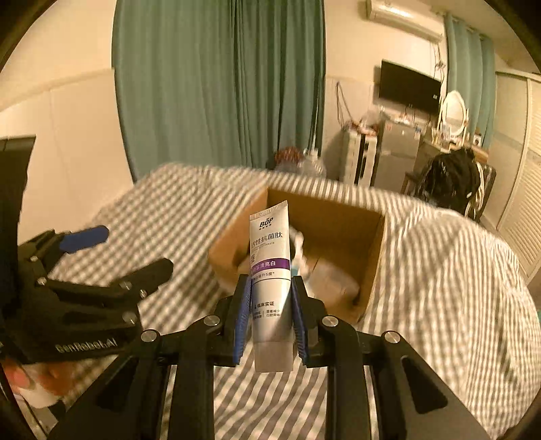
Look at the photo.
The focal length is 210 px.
pixel (307, 394) distance from viewpoint	18.9 cm
viewer distance to pixel (368, 165)	167.1 cm
depth of pixel (185, 237)	40.4 cm
pixel (385, 167) z distance from camera	165.7 cm
Distance (pixel (307, 394), pixel (185, 237))	35.8 cm
viewer distance to pixel (376, 320)	26.5 cm
real distance pixel (361, 169) to pixel (136, 156)	173.8 cm
pixel (385, 167) to pixel (376, 320) dist	179.9 cm
